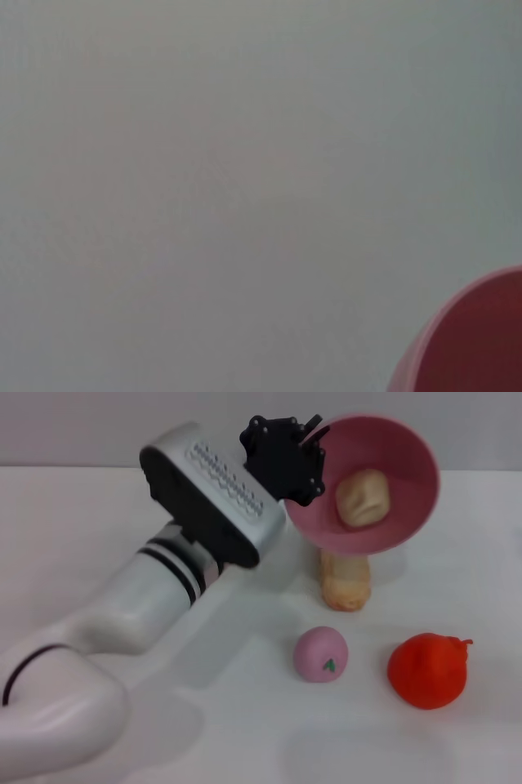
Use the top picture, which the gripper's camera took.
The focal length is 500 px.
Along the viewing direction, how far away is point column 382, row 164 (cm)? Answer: 52.0 cm
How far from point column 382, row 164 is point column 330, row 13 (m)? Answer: 0.171 m
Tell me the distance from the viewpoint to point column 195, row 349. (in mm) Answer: 372 mm
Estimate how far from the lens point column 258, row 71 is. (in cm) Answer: 47.4 cm
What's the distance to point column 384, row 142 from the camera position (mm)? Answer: 529 mm
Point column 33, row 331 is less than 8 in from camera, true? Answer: no
